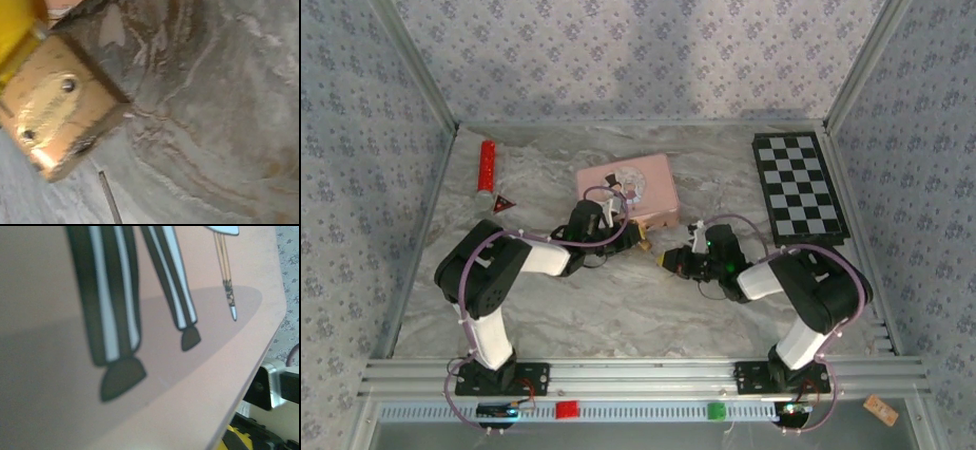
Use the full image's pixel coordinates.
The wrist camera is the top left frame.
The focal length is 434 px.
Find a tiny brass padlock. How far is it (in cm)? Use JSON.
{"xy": [55, 121], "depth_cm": 10.6}
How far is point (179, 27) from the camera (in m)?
0.138
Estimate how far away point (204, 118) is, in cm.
12.7
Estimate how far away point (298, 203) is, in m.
0.098
